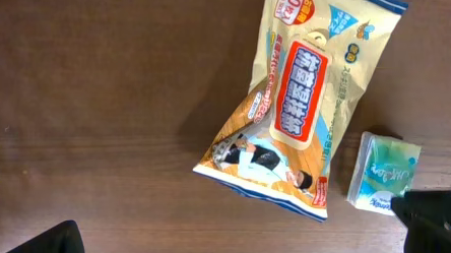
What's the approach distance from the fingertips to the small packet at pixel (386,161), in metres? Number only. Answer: 0.199
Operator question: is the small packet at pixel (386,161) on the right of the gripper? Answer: yes
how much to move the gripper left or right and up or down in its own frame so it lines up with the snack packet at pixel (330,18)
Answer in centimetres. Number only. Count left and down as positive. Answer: (-7.7, -2.3)
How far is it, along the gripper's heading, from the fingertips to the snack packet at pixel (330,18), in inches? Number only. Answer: 9.6
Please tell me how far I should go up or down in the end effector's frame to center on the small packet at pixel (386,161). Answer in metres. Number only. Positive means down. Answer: 0.103
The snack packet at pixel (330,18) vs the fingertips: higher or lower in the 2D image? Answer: higher
